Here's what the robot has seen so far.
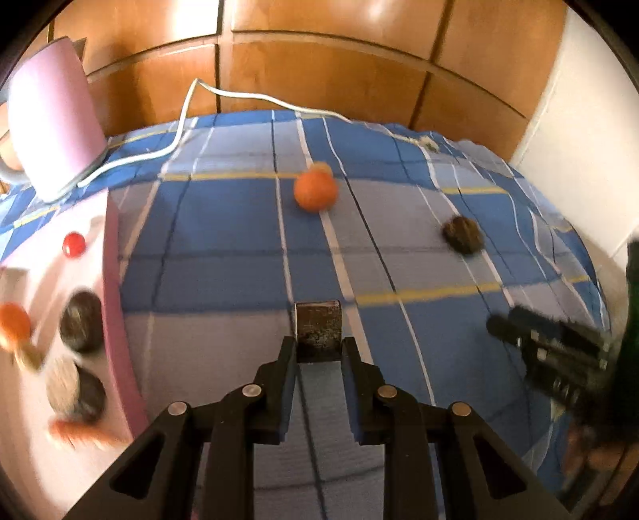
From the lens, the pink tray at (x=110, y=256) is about 13 centimeters away.
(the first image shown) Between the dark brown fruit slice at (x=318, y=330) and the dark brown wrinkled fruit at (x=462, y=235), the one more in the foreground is the dark brown fruit slice.
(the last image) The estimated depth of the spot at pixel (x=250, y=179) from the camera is 23 centimeters.
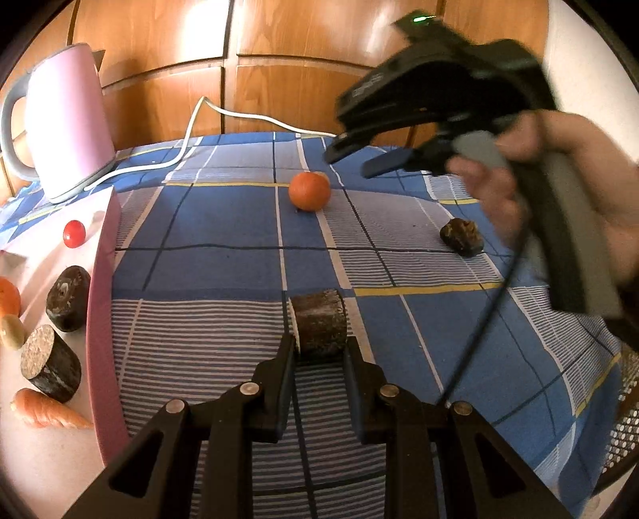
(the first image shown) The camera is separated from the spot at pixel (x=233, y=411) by 6 centimeters.
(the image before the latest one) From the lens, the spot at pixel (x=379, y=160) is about 30 centimeters away.
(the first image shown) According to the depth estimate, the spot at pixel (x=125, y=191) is 20 centimeters from the camera.
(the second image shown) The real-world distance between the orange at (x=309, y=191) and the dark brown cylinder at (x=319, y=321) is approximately 14 centimeters.
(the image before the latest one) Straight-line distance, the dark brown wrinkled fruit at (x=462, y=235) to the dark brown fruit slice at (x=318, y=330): 18 centimeters.
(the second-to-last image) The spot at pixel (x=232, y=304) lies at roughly 15 centimeters from the camera.
